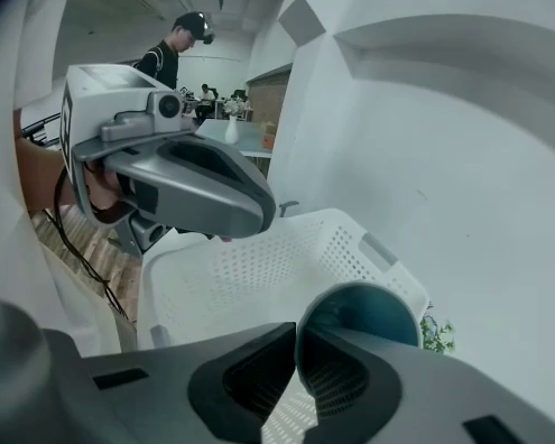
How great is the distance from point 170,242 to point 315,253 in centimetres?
40.6

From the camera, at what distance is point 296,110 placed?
82.4 cm

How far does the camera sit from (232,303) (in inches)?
13.28

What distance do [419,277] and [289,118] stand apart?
99.9 cm

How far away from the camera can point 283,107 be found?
102.4 centimetres

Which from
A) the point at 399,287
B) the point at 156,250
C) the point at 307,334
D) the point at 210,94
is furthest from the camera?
the point at 210,94

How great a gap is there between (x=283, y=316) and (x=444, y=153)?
1.943ft

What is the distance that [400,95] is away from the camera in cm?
41.2

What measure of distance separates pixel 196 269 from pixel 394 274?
0.335 m

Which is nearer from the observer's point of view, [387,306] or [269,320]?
[387,306]

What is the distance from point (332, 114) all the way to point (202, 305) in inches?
38.22

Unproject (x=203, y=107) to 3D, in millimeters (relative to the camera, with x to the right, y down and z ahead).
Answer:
(-2320, -3490, 4547)

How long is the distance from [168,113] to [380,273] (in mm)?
376

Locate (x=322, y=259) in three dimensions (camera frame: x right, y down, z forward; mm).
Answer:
(111, 94, 402)

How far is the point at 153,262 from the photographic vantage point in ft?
0.614

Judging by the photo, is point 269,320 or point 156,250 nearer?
point 269,320

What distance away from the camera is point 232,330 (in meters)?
0.313

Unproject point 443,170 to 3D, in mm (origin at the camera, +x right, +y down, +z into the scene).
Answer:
(431, -148, 315)

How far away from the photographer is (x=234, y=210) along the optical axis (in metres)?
0.081

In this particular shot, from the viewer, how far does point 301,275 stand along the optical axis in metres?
0.424

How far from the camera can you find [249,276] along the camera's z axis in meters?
0.317

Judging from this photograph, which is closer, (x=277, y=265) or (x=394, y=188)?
(x=277, y=265)

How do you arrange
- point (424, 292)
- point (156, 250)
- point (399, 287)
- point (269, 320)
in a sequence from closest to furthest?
point (424, 292) < point (399, 287) < point (269, 320) < point (156, 250)
